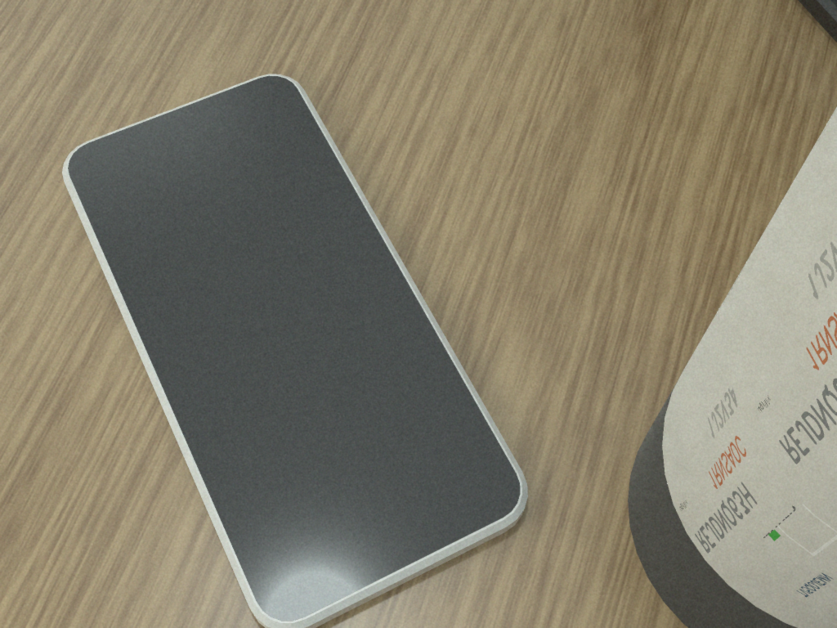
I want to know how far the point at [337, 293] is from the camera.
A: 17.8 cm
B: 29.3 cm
B
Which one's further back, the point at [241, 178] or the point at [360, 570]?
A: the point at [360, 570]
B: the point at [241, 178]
B
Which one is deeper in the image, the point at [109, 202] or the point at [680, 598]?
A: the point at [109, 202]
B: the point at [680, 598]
A
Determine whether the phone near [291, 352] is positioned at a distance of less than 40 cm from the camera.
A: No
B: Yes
B
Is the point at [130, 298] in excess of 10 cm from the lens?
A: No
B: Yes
B
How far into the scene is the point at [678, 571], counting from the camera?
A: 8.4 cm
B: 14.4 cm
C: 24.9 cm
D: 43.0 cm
C
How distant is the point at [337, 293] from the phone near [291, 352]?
2.1 cm
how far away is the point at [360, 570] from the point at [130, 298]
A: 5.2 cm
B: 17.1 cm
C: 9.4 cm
C
